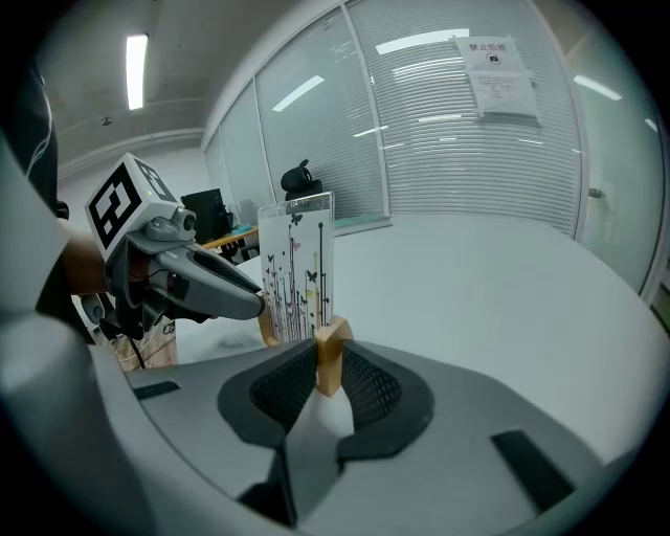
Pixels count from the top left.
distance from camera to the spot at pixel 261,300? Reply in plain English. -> Seen from the camera, the spot at pixel 261,300 lies at a depth of 145 mm.
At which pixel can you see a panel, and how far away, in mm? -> 297,266, 111 mm
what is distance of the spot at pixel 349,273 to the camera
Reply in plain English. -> The distance between the lens and the spot at pixel 349,273 is 303 mm.
